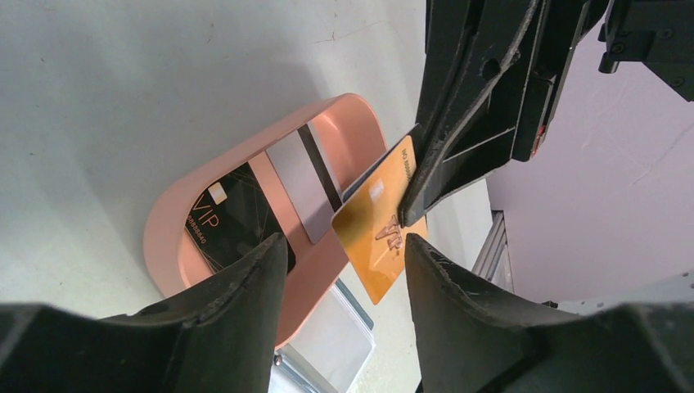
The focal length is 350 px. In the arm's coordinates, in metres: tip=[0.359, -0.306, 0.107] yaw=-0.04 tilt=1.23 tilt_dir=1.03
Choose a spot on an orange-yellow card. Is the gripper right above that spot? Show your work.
Orange-yellow card: at (367, 228)
Spot straight below the gripper: (345, 239)
Error right in the image ≈ 0.012 m
Error up in the image ≈ 0.004 m
Image right, in the arm's axes = (cos(yaw), sin(yaw)) = (cos(-0.04), sin(-0.04)) = (0.999, -0.040)
Image up, in the arm's axes = (-sin(yaw), cos(yaw)) = (0.040, 0.999)
Move = error right · image right + error up · image up = 0.012 · (0.999, -0.040) + 0.004 · (0.040, 0.999) = (0.012, 0.004) m
Goal = tip + move = (0.359, -0.306) + (0.012, 0.004) = (0.371, -0.302) m
Length of the move = √(0.012² + 0.004²) = 0.013 m
Lined up (within 0.02 m)? 0.013 < 0.02, so yes
